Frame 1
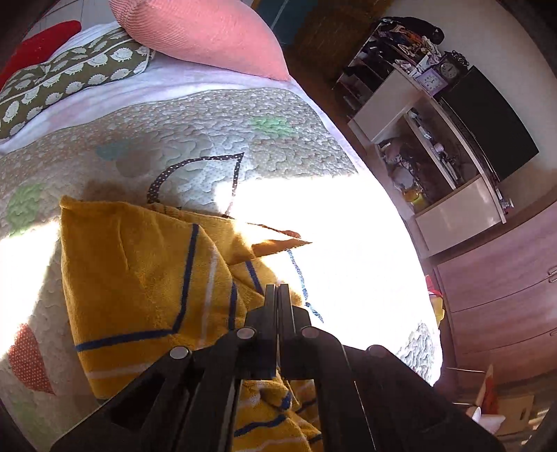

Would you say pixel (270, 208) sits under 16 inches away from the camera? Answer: yes
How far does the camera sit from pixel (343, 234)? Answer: 11.5 inches
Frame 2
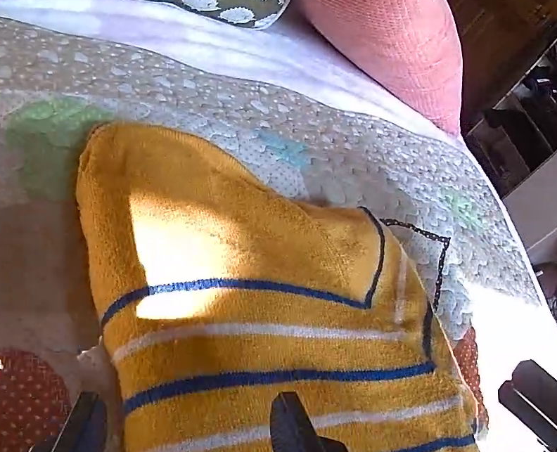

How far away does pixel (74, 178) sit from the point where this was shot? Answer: 9.4 inches
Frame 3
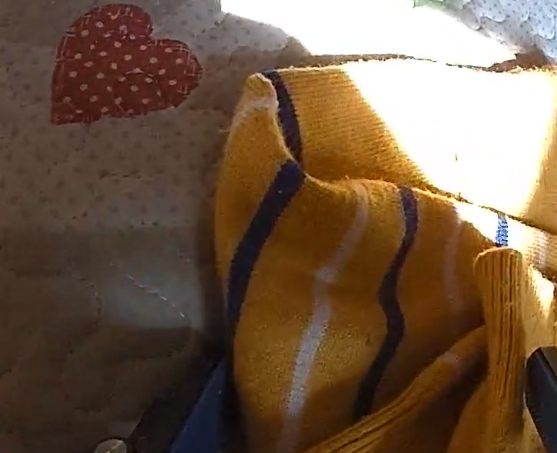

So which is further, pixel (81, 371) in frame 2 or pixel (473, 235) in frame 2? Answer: pixel (473, 235) in frame 2
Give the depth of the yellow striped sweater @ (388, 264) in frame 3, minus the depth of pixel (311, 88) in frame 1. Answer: -58.3 inches
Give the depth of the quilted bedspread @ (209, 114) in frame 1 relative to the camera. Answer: 11.5 inches
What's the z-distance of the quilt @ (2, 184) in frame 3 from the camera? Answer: 4.2 inches
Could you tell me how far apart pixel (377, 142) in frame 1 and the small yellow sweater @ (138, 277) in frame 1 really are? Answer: 65.0 inches
